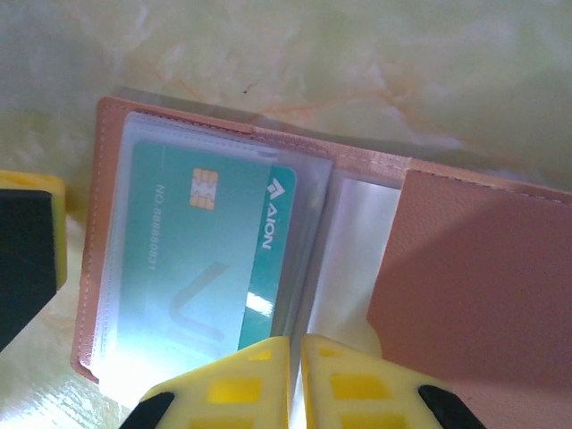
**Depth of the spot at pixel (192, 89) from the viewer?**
The distance between the camera and the spot at pixel (192, 89) comes out to 11.1 centimeters.

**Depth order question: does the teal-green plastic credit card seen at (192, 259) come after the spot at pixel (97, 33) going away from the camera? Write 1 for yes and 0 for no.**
0

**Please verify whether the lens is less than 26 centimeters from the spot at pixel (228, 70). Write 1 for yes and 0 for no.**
1

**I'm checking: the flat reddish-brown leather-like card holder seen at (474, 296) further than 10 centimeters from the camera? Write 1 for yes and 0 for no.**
0

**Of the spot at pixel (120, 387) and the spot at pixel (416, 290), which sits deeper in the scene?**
Measured from the camera, the farther of the spot at pixel (120, 387) and the spot at pixel (416, 290) is the spot at pixel (120, 387).

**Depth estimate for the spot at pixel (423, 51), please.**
The spot at pixel (423, 51) sits 8.7 centimeters from the camera.

